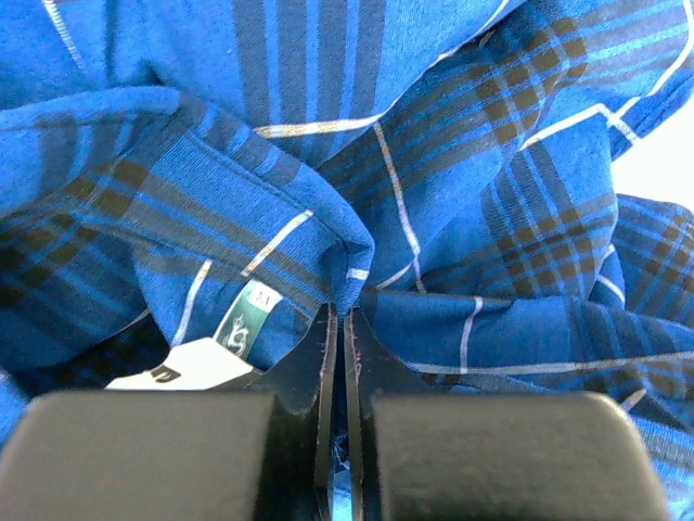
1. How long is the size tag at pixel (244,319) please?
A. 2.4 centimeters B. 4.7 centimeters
A. 2.4 centimeters
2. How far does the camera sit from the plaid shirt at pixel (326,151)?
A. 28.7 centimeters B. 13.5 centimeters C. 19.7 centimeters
B. 13.5 centimeters
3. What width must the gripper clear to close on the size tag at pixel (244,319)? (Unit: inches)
0.5 inches
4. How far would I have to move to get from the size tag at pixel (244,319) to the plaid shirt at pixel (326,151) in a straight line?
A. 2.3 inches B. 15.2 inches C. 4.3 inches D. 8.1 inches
A. 2.3 inches
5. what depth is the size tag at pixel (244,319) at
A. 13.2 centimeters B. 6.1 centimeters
A. 13.2 centimeters
